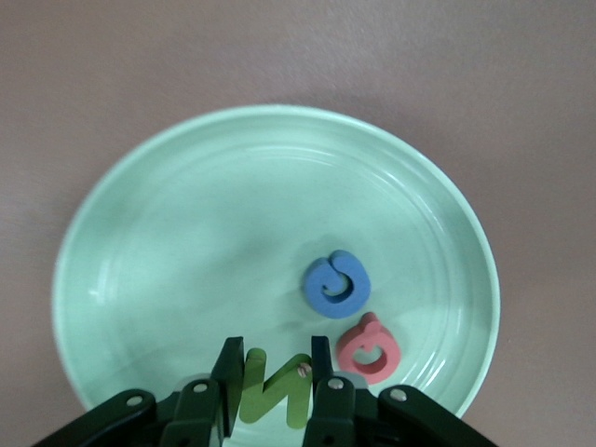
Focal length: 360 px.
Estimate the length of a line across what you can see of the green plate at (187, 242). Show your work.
Real span ≈ 18.1 cm
Opposite edges: (58, 254), (494, 263)
Apparent span = √((494 − 58)² + (263 − 254)²) = 436 px
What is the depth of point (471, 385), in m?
0.17
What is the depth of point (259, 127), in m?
0.14
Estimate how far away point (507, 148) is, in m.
0.16
